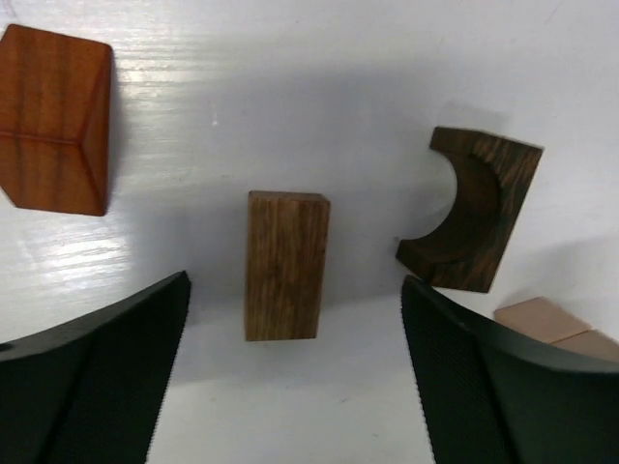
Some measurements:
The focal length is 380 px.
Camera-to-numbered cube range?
not visible
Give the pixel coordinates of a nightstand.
not in this picture
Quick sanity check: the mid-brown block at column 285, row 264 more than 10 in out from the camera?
nope
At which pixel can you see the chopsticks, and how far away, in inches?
not in frame
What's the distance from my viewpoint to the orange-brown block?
4.1 in
